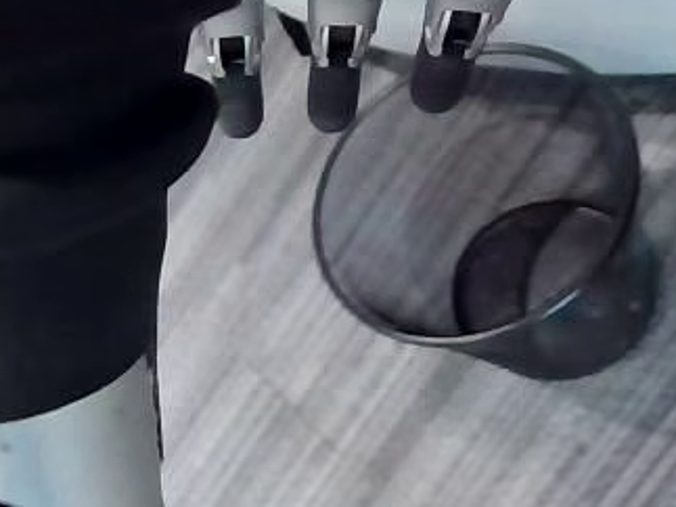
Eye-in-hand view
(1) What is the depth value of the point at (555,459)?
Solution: 0.568 m.
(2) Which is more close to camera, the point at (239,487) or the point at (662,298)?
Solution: The point at (662,298).
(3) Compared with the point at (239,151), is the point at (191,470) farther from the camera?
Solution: No.
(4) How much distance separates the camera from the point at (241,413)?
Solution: 0.731 m.
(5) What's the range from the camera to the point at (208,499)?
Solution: 0.713 m.
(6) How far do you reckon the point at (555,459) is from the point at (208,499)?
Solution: 0.375 m.
